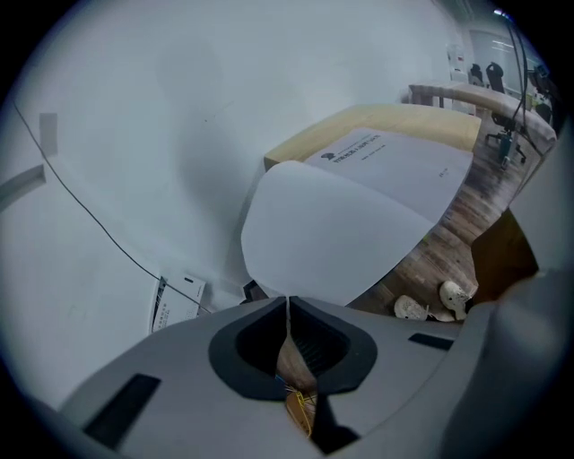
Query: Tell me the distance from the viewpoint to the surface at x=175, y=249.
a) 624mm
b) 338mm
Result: a) 624mm
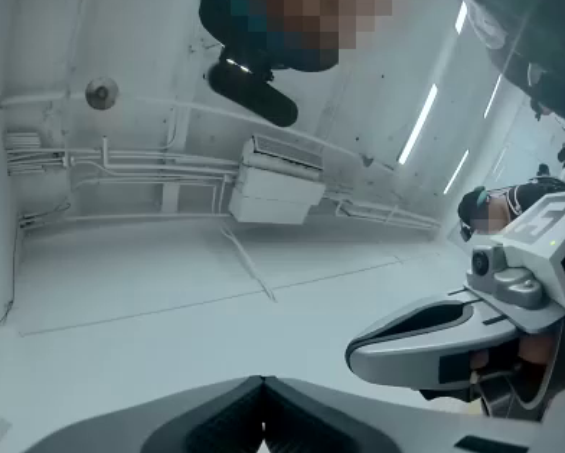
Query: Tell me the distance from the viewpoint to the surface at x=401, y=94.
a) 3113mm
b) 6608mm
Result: a) 3113mm
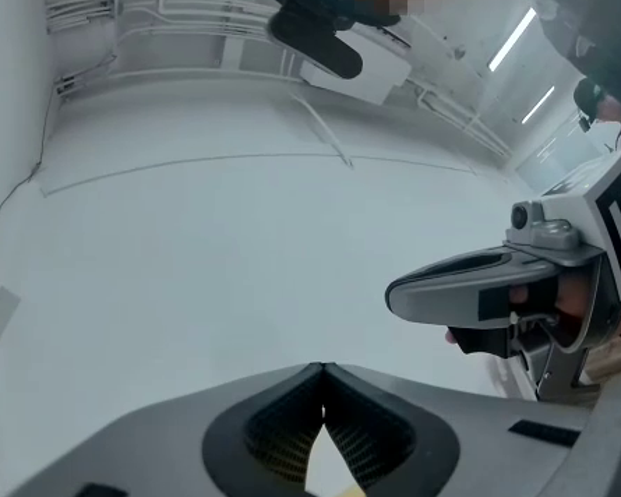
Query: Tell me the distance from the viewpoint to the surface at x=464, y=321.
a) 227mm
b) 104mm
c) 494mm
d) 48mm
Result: b) 104mm
